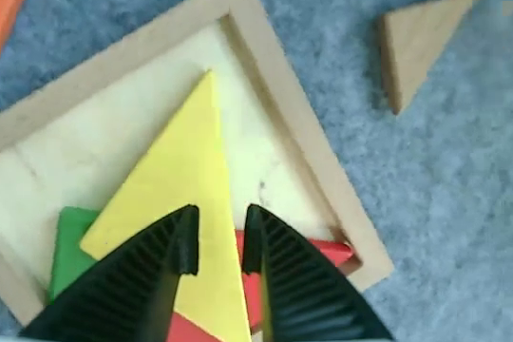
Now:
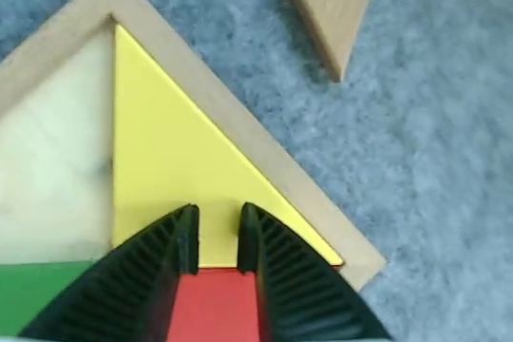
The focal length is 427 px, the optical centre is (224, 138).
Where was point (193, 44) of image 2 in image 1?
[285, 53]
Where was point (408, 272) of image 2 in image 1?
[406, 280]
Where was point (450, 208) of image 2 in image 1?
[453, 235]
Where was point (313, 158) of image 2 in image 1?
[356, 171]
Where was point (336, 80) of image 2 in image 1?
[395, 112]
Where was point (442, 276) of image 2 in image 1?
[430, 288]
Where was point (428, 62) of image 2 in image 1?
[470, 113]
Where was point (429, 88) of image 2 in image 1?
[465, 135]
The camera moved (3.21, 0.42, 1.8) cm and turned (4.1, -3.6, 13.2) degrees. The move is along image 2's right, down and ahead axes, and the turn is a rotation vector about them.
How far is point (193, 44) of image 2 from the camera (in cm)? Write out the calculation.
Same point in image 1: (285, 53)
Lens distortion: small
Without the rotation = (285, 53) rotated by (-4.1, 3.6, -13.2) degrees = (294, 69)
Disparity in x = 294 - 193 = 101 px
Pixels from centre = 294 - 224 = 70 px
Depth = (focal length × move right - pixels from centre × move ahead) / disparity = (427 × 3.21 - 70 × 1.8) / 101 = (1370.67 - 126) / 101 = 1244.67 / 101 = 12.3 cm
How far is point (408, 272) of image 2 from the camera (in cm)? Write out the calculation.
Same point in image 1: (406, 280)
Lens distortion: small
Without the rotation = (406, 280) rotated by (-4.1, 3.6, -13.2) degrees = (476, 268)
Disparity in x = 476 - 408 = 68 px
Pixels from centre = 476 - 224 = 252 px
Depth = (focal length × move right - pixels from centre × move ahead) / disparity = (427 × 3.21 - 252 × 1.8) / 68 = (1370.67 - 453.6) / 68 = 917.07 / 68 = 13.5 cm
